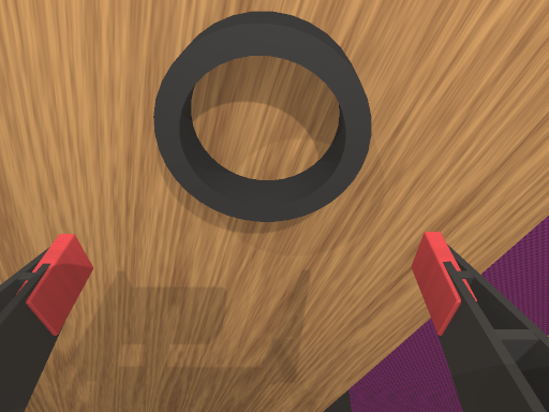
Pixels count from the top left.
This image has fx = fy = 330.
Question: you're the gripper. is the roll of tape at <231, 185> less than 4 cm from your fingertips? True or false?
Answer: False.

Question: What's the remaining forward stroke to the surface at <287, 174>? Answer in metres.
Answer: About 0.085 m.

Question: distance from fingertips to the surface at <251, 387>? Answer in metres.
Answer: Around 0.335 m to the surface at <251, 387>.

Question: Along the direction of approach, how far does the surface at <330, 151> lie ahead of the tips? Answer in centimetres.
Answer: 7.9 cm in the pointing direction.

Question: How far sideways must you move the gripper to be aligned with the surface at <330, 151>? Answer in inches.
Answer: My estimate is 1.5 in to the right.

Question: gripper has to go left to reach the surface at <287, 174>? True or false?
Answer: False.

